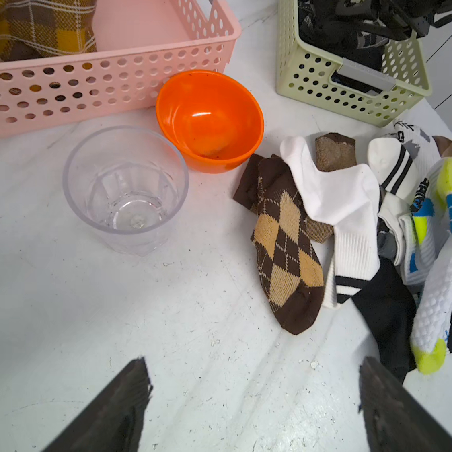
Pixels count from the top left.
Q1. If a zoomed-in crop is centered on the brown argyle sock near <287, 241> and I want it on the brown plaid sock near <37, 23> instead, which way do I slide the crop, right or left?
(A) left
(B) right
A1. A

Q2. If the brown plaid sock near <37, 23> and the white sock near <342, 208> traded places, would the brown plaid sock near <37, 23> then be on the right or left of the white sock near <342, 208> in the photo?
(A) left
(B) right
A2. B

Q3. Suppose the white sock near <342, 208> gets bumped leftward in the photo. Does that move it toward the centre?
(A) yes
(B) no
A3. A

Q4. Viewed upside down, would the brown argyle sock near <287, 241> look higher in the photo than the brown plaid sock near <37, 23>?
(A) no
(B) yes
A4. B

